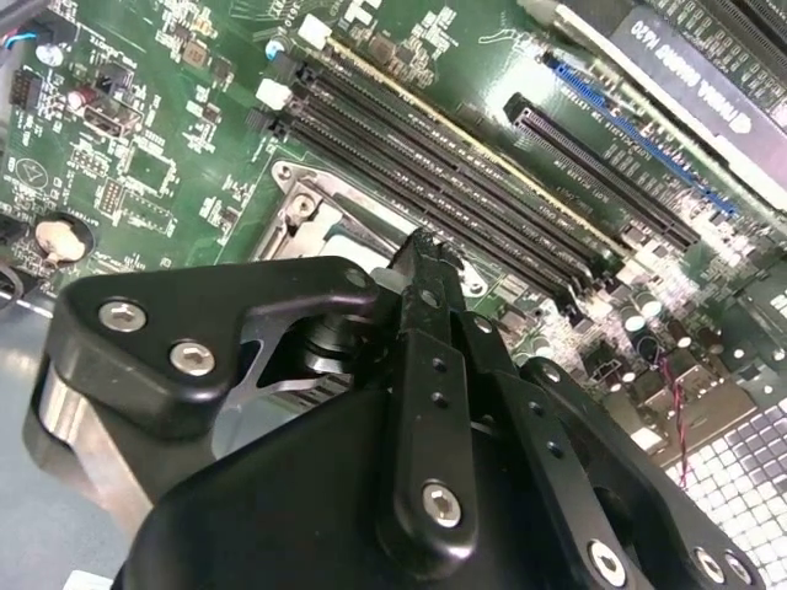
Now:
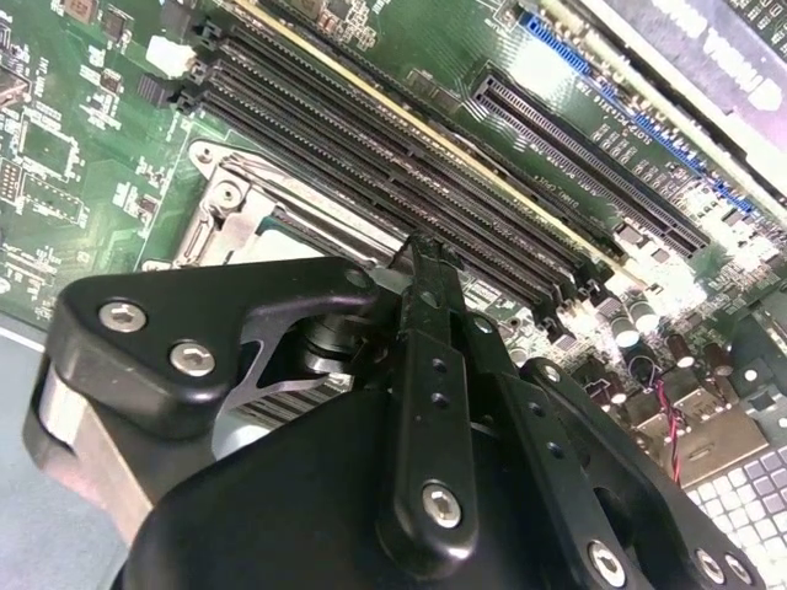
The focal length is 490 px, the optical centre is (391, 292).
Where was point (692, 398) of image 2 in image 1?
[691, 374]
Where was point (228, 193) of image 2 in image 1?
[303, 204]
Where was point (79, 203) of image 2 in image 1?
[169, 215]
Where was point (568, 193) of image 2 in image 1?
[584, 201]
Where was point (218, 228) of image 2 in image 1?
[290, 235]
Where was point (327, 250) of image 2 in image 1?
[382, 252]
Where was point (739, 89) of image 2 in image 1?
[722, 119]
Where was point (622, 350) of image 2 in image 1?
[630, 335]
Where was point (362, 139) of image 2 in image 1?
[416, 158]
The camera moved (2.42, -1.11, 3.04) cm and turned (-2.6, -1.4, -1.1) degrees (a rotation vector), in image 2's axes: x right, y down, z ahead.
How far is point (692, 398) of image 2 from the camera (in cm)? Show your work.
Same point in image 1: (691, 374)
Lens distortion: small
Corrected for the turn = (691, 374) rotated by (2.6, 1.4, 1.1) degrees = (704, 358)
Parallax in y = 358 - 398 = -40 px
Pixels from centre = 358 - 292 = 66 px
Depth = (focal length * move down - pixels from centre * move ahead) / parallax = (490 * (-1.11) - 66 * 3.04) / (-40) = (-543.9 - 200.64) / (-40) = -744.54 / (-40) = 18.6 cm
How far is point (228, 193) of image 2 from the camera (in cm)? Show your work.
Same point in image 1: (303, 204)
Lens distortion: small
Corrected for the turn = (303, 204) rotated by (2.6, 1.4, 1.1) degrees = (316, 180)
Parallax in x = 316 - 228 = 88 px
Pixels from centre = 316 - 391 = -75 px
Depth = (focal length * move right - pixels from centre * move ahead) / parallax = (490 * 2.42 - (-75) * 3.04) / 88 = (1185.8 - (-228)) / 88 = 1413.8 / 88 = 16.1 cm
